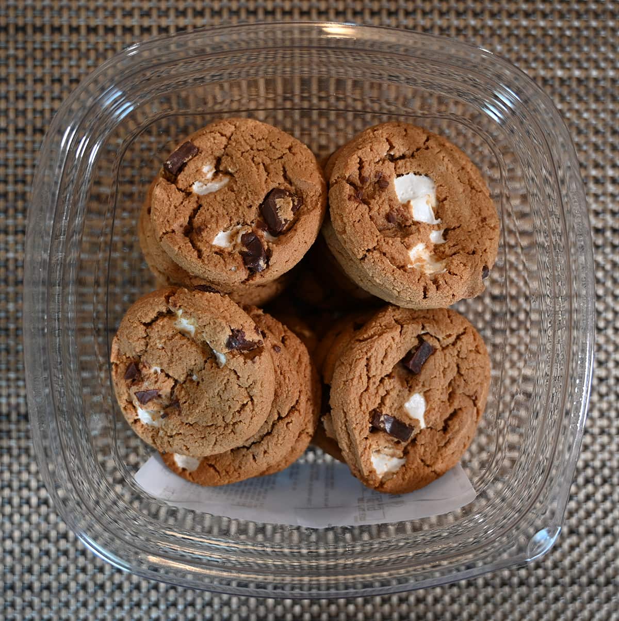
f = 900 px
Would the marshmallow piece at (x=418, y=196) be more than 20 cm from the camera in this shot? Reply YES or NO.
YES
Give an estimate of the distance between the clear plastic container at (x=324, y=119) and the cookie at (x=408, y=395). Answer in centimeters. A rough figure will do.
roughly 10 cm
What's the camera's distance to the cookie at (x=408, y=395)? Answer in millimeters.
Roughly 286 mm from the viewpoint.
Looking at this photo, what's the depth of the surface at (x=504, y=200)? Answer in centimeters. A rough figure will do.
Estimated at 31 cm.
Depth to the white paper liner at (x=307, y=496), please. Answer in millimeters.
It's about 302 mm away.
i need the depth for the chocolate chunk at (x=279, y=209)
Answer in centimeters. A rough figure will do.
Maybe 27 cm.
